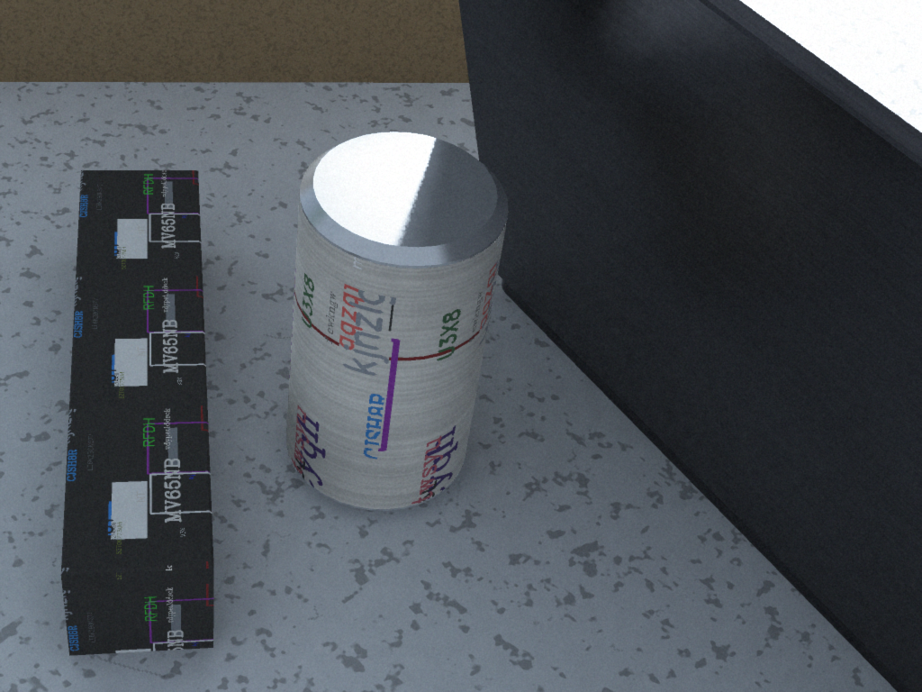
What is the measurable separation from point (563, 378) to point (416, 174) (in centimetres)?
14.5

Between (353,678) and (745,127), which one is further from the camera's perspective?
(353,678)

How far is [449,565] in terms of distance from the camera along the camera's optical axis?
0.522 metres

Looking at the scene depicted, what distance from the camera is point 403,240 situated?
1.490 ft

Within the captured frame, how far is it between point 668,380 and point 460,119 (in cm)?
23.0

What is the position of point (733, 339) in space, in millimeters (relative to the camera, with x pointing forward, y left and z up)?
(472, -85, 2)

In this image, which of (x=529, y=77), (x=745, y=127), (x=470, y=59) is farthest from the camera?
(x=470, y=59)

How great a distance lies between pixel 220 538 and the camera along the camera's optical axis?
1.701 ft

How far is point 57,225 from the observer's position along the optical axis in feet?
2.052

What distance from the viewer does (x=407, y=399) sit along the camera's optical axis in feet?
1.616

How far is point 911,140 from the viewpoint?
349mm

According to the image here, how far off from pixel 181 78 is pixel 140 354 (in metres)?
0.231

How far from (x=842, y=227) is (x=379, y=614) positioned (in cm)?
20.9

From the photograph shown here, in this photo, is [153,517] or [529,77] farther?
[529,77]

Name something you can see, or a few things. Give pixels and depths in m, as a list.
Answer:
- can (390, 316): 0.466 m

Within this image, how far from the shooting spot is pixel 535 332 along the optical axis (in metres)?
0.613

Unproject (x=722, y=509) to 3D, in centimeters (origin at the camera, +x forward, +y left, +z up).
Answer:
(55.0, -9.5, -6.0)

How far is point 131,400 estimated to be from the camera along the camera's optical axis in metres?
0.501
